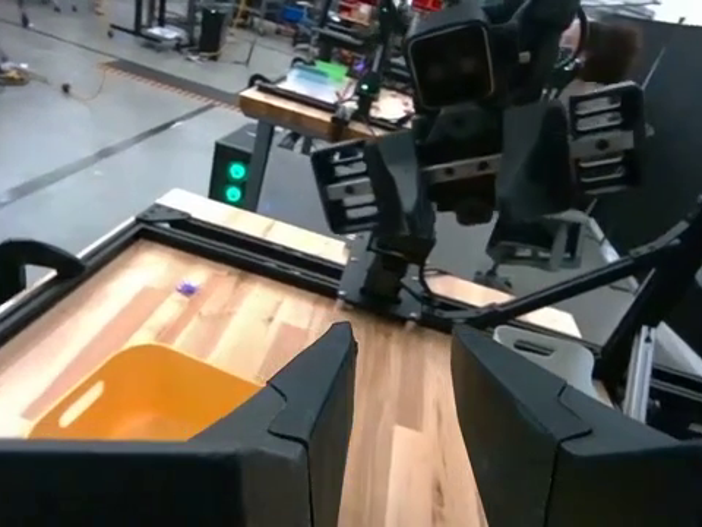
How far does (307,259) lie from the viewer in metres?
0.748

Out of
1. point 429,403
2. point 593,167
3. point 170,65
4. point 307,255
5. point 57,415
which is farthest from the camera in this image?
point 170,65

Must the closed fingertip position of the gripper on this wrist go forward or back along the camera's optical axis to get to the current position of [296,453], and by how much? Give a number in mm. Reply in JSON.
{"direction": "back", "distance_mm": 55}

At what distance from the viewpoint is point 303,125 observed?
1.653m

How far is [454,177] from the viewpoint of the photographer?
0.279m

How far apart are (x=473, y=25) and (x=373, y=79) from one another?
1.515 m

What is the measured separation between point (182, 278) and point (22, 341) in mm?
202

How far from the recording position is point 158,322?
565 millimetres

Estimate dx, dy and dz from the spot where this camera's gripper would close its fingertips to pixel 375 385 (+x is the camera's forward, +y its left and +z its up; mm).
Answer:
(461, -16, -127)

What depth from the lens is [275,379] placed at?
2.99 inches

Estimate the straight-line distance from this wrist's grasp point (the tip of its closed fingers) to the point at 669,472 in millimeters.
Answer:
70

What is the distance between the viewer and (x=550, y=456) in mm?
60

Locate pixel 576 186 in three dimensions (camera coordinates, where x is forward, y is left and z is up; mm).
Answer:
(257, -125, 42)

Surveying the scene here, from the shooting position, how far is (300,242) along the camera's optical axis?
0.805 metres

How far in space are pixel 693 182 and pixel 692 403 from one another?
2.694m

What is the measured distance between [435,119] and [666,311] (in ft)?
1.753

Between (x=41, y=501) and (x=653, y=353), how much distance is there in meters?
0.762

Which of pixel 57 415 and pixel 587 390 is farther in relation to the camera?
pixel 587 390

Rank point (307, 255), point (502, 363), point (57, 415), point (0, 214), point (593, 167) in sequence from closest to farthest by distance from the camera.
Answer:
point (502, 363)
point (593, 167)
point (57, 415)
point (307, 255)
point (0, 214)

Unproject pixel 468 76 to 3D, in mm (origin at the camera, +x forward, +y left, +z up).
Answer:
(269, -68, 107)

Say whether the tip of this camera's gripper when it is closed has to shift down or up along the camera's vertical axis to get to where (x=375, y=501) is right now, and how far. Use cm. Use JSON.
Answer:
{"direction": "down", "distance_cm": 20.2}

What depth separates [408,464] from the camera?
48.3 centimetres

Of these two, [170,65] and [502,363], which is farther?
[170,65]

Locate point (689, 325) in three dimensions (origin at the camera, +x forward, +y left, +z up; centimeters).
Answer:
(260.2, -192.2, -35.3)

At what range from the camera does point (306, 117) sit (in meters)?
1.643

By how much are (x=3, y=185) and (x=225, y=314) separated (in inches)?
94.19

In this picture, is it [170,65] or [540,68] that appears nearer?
[540,68]
